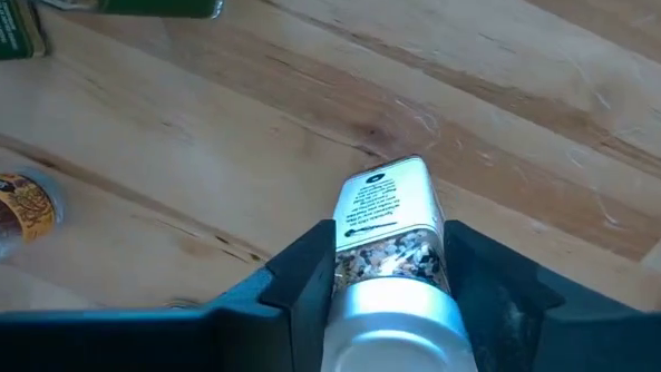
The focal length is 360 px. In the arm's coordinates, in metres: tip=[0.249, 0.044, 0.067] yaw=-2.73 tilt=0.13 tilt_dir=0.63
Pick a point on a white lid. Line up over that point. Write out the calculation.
White lid: at (398, 325)
Where the gripper would land: (393, 234)
Error right in the image ≈ 0.003 m
Error up in the image ≈ -0.011 m
Image right, in the arm's axes = (cos(yaw), sin(yaw)) = (cos(-2.73), sin(-2.73)) = (-0.916, -0.400)
Image up, in the arm's axes = (-sin(yaw), cos(yaw)) = (0.400, -0.916)
Move = error right × image right + error up × image up = 0.003 × (-0.916, -0.400) + (-0.011) × (0.400, -0.916) = (-0.007, 0.009) m
Target = tip + move = (0.249, 0.044) + (-0.007, 0.009) = (0.242, 0.053) m
Distance to move = √((-0.007)² + 0.009²) = 0.011 m
Lined up before moving (within 0.02 m)? 0.011 < 0.02, so yes
